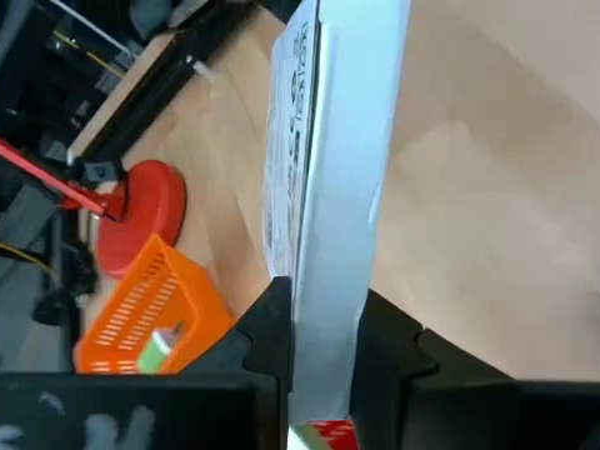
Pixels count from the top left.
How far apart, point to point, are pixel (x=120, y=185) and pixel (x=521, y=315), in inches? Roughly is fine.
I get 17 in.
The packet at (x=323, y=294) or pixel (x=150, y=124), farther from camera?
That would be pixel (x=150, y=124).
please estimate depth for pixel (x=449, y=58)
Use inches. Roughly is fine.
Looks like 12 in.
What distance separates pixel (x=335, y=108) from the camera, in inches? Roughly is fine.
3 in from the camera.
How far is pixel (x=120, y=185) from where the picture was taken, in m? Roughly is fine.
Pixel (x=120, y=185) sits about 0.47 m away.
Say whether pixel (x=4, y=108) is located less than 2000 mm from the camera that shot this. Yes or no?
Yes.
